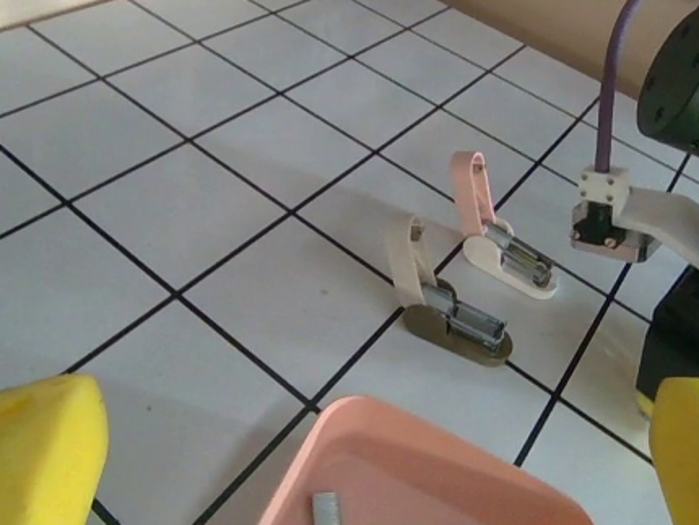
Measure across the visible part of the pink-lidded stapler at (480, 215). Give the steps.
Actual size ≈ 9.9 cm
Endpoints: (451, 169), (532, 296)
Apparent size = √((532 − 451)² + (296 − 169)²) = 151 px
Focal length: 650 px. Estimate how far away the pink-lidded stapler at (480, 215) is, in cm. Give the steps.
Depth = focal length × actual size ÷ apparent size = 650 × 9.9 ÷ 151 = 42.6 cm
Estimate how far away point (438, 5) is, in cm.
74.0
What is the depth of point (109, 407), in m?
0.308
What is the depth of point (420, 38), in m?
0.670
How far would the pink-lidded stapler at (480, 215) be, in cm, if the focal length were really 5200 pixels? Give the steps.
Depth = focal length × actual size ÷ apparent size = 5200 × 9.9 ÷ 151 = 340.9 cm
